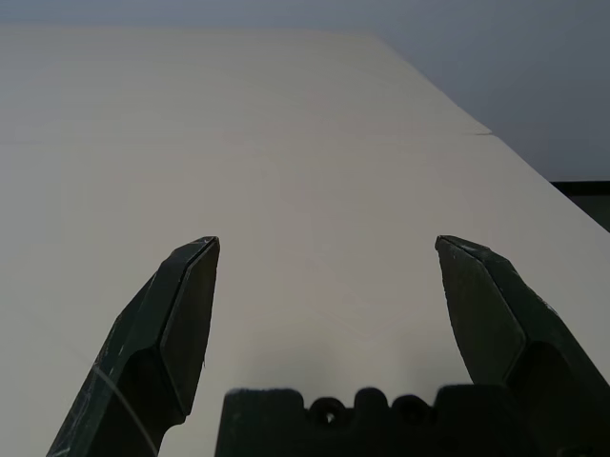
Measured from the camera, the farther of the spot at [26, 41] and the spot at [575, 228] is the spot at [26, 41].
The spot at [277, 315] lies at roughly 0.211 m from the camera.
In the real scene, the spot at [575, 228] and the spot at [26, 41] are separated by 0.930 m, point to point.
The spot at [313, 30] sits 0.823 m from the camera.
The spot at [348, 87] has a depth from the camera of 0.534 m.
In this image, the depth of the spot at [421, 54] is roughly 0.873 m.
